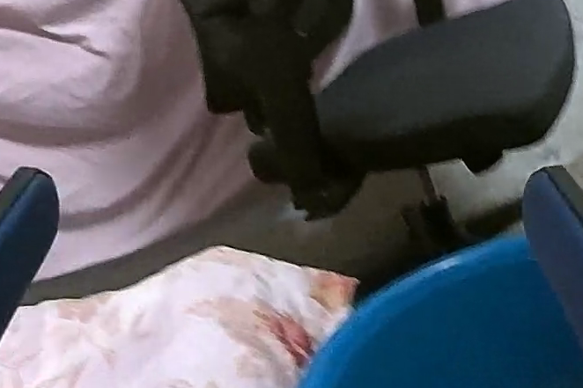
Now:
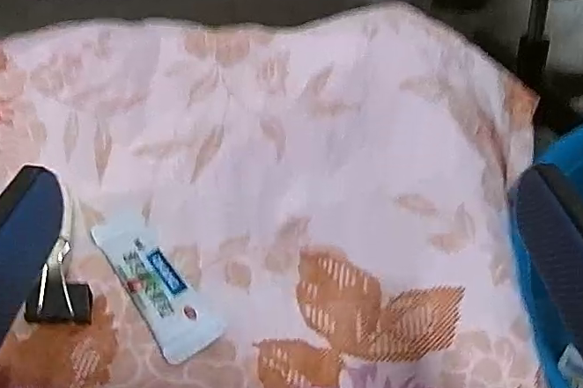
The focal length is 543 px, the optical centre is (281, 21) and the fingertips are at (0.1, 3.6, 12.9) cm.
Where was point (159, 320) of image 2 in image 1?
out of view
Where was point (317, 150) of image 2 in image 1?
[133, 364]
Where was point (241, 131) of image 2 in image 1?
[93, 362]
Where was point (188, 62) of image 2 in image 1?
[62, 325]
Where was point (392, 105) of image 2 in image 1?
[177, 325]
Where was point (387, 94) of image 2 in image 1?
[175, 319]
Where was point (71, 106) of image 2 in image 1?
out of view
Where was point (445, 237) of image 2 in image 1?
out of view
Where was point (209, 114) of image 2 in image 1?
[76, 355]
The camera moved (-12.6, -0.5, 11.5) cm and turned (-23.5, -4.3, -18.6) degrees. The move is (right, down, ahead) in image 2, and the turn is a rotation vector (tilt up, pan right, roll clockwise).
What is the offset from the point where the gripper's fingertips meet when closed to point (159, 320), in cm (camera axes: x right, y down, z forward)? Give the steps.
In image 1: out of view, so can't triangulate
Depth by eye ≈ 15.9 cm
Right of the camera ≈ -4.1 cm
Down from the camera ≈ 10.1 cm
Offset = (right, down, depth) - fingertips = (-4.1, 10.1, 15.9) - (0.1, 3.6, 12.9) = (-4.2, 6.5, 3.0) cm
Is that point where the fingertips would close? no
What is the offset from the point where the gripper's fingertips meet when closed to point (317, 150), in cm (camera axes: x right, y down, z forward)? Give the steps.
In image 1: (133, 364)
Lens distortion: too large to triangulate
Depth by eye ≈ 22.2 cm
Right of the camera = (x - centre x) × depth / focal length = (317 - 281) × 22.2 / 543 = 1.5 cm
Down from the camera = (y - centre y) × depth / focal length = (150 - 21) × 22.2 / 543 = 5.3 cm
Offset = (right, down, depth) - fingertips = (1.5, 5.3, 22.2) - (0.1, 3.6, 12.9) = (1.4, 1.7, 9.3) cm
Is that point where the fingertips would close? no
